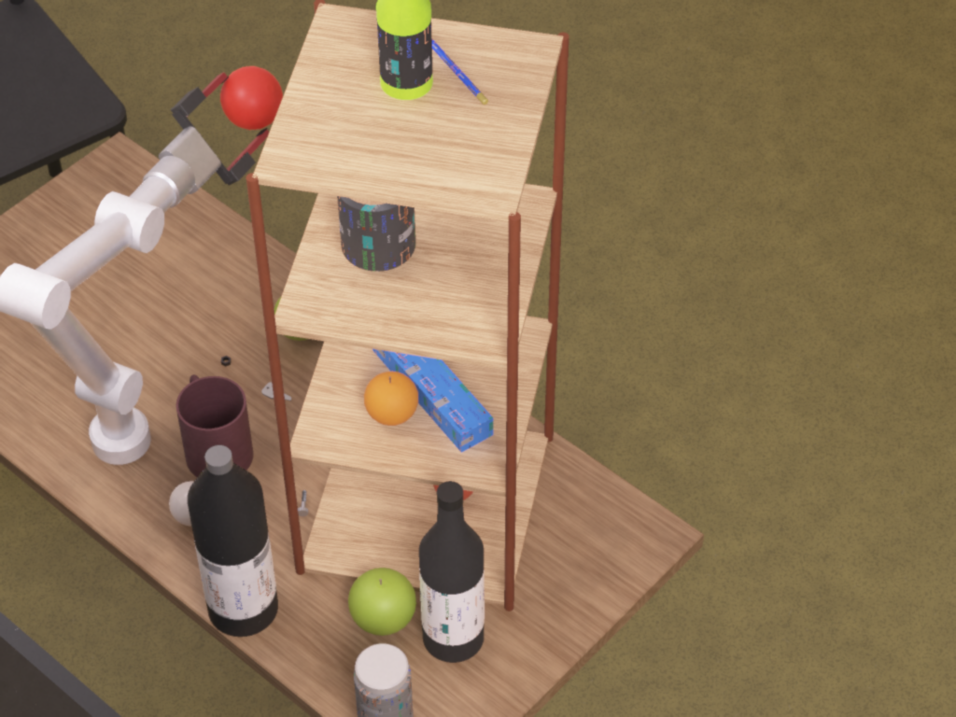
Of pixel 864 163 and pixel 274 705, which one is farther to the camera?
pixel 864 163

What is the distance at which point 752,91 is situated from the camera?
4.452 metres

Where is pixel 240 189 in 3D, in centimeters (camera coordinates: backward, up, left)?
(-427.0, 34.3, 48.3)

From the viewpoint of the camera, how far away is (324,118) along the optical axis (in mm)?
2155

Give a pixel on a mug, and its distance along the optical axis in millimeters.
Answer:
(209, 414), 2754 millimeters

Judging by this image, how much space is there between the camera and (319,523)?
105.44 inches

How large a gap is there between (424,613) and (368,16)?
28.38 inches

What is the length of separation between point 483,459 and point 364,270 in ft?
0.921

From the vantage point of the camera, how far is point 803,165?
4.309m

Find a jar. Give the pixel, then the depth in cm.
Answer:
(383, 682), 236.6 cm

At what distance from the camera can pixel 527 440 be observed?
2.762 metres

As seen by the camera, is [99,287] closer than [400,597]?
No

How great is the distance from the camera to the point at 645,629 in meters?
3.596

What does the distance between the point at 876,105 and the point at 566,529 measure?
203.2 cm

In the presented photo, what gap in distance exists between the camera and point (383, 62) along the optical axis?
214.7cm

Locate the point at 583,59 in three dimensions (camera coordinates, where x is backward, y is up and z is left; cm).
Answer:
(-451.7, 64.4, -22.8)

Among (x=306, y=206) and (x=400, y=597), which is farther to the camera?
(x=306, y=206)

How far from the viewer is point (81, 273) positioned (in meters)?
2.462

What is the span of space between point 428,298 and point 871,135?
227.1 cm
